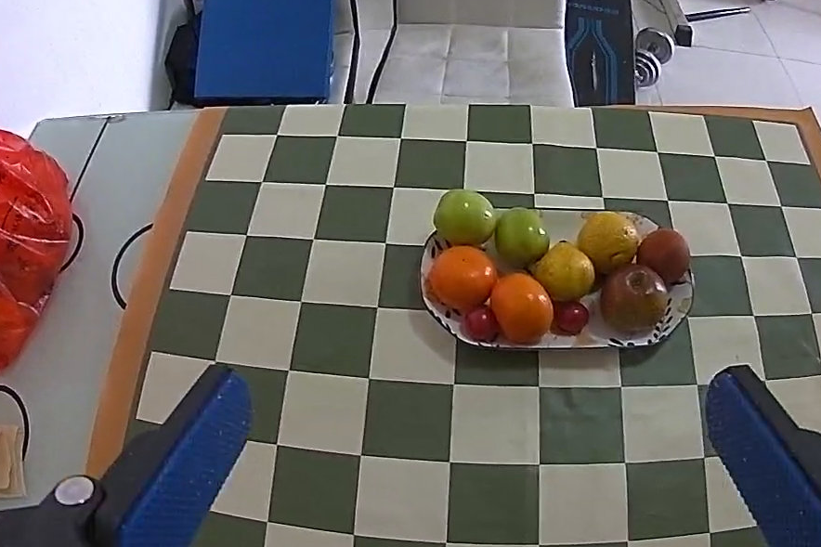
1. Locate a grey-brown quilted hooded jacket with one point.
Not in frame
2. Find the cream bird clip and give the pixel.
Cream bird clip not found
